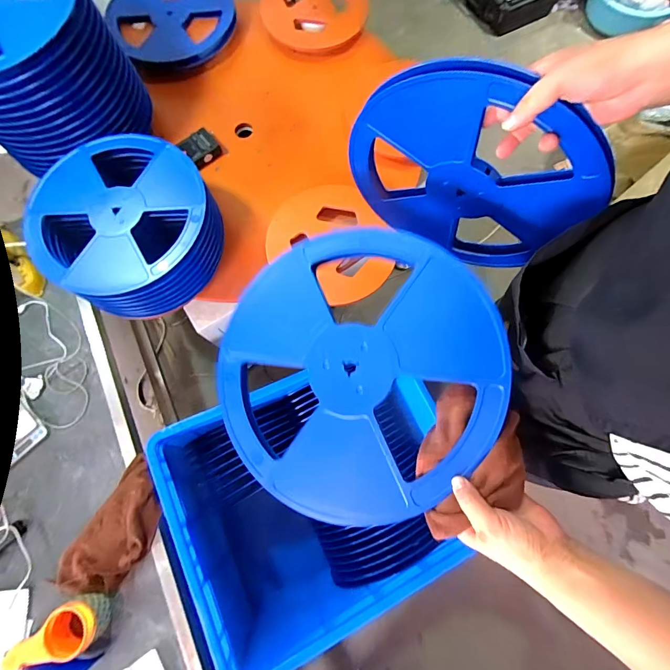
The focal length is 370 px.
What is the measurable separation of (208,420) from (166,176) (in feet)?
1.595

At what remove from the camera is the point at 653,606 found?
0.283 m

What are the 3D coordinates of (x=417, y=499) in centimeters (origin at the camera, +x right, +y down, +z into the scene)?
(8.5, 16.8, 37.9)

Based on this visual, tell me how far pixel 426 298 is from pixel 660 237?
0.683 feet

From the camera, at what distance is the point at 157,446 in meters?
0.738

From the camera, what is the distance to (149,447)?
0.727 meters

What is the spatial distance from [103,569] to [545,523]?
76.1 cm

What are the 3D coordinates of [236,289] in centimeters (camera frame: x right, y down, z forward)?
(-21.5, -10.0, 80.8)

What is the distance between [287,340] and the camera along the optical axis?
1.456 feet

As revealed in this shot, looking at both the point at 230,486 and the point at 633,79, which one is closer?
the point at 633,79

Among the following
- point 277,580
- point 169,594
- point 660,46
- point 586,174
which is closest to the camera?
point 660,46

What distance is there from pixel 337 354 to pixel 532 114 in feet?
0.967

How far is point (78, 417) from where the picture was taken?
0.782 m

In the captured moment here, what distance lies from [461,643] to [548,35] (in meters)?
2.396

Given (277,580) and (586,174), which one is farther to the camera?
(277,580)

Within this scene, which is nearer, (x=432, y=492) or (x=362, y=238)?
(x=432, y=492)

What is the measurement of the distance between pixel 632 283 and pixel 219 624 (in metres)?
0.804

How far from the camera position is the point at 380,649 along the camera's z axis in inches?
41.46

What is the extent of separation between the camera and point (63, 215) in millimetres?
682

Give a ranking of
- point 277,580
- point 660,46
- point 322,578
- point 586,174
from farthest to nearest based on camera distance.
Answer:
point 277,580 → point 322,578 → point 586,174 → point 660,46

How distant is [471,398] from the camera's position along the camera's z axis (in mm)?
394

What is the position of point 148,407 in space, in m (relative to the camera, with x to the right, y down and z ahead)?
(-0.606, 0.237, 1.206)

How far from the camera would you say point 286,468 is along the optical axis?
414 millimetres
